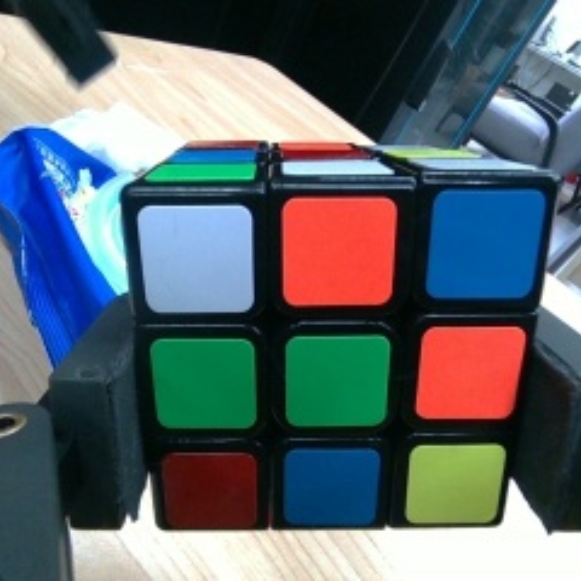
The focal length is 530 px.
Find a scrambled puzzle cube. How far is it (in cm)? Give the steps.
Pixel: (340, 352)
Endpoints: (136, 335), (531, 335)
Span in pixels = 531 - 136 = 395 px
Real span ≈ 5.7 cm
Depth = focal length · real span / span in pixels = 530 · 5.7 / 395 = 7.6 cm
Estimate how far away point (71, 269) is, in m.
0.17
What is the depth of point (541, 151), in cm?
303.3
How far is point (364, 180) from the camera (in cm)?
6.9
